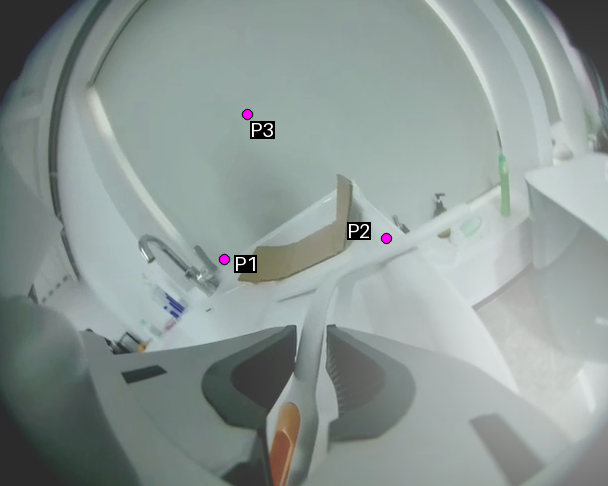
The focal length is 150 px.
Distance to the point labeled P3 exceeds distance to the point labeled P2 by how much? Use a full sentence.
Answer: The point labeled P3 sits deeper in the scene than the point labeled P2, by 228 millimeters.
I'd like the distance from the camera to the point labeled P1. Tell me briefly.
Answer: The point labeled P1 sits 691 millimeters from the camera.
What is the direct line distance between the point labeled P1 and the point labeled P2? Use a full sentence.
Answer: The distance of the point labeled P1 from the point labeled P2 is about 720 millimeters.
